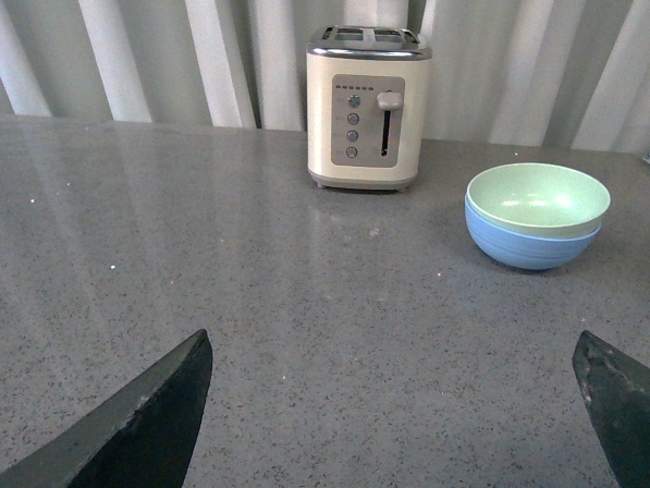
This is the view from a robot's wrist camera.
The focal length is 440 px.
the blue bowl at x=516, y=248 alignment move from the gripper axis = Right by 15.3 centimetres / down by 13.3 centimetres.
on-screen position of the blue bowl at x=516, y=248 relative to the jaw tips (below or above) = Above.
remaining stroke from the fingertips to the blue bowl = 28.5 centimetres.
